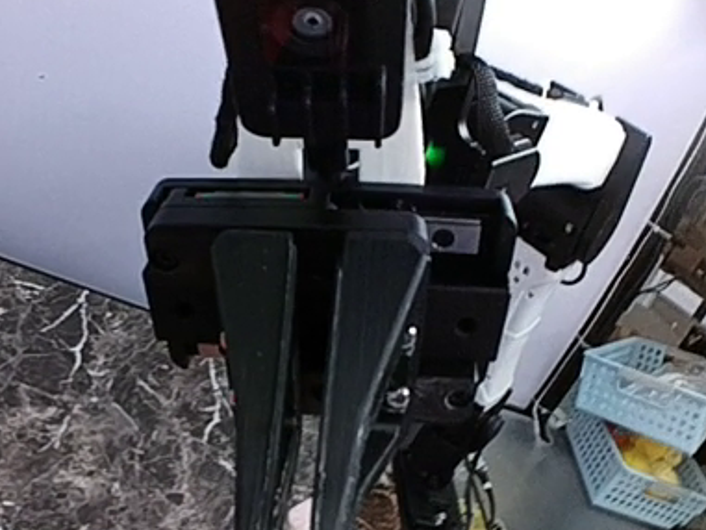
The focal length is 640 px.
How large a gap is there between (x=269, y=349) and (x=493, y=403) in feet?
1.71

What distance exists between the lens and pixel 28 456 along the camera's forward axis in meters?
0.49

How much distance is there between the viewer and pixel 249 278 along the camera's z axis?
0.14 meters

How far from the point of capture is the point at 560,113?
0.36 m

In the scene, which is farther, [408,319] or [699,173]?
[699,173]

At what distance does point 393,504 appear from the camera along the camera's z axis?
657 mm

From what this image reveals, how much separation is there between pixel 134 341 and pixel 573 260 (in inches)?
19.33

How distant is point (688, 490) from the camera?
82.4cm

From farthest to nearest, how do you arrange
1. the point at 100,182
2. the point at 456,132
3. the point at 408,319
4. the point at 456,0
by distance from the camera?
the point at 100,182 > the point at 456,132 > the point at 456,0 > the point at 408,319

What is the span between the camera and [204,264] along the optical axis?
0.522 feet

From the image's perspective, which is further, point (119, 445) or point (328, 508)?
point (119, 445)

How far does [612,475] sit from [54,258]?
834mm

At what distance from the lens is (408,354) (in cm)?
15.6

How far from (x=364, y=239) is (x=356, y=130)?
0.089 feet

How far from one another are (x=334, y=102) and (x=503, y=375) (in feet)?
1.68

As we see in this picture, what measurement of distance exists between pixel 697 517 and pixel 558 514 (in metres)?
0.31

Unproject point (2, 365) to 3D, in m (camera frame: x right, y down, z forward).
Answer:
(-0.352, 0.099, 0.568)

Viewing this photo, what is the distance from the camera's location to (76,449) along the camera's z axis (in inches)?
20.64

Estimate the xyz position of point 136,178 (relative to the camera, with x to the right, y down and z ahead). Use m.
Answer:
(-0.272, -0.112, 0.769)

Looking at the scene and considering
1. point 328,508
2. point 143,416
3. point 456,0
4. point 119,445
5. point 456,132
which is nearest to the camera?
point 328,508

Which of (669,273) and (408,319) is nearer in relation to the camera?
(408,319)

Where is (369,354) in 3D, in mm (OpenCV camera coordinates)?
(4, 19, 132)

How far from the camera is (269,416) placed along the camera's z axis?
124mm
